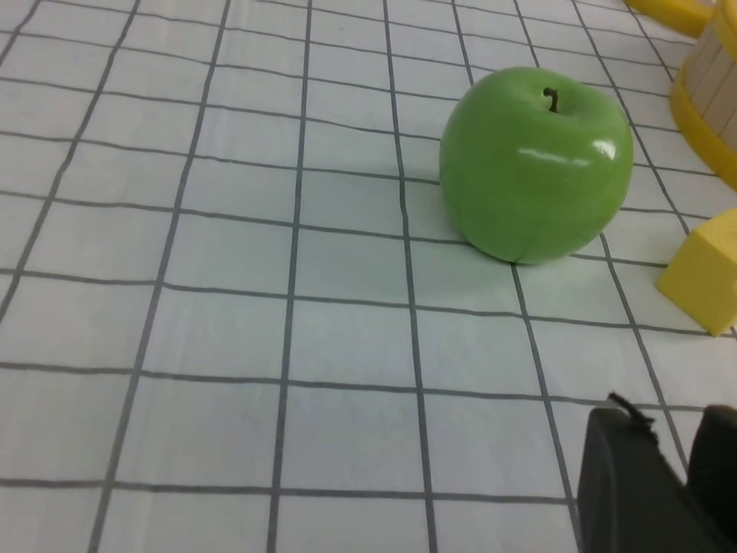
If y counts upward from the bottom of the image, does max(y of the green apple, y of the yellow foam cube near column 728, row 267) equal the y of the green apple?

yes

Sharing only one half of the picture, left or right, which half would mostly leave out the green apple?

left

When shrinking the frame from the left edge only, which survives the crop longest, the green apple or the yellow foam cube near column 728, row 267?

the yellow foam cube

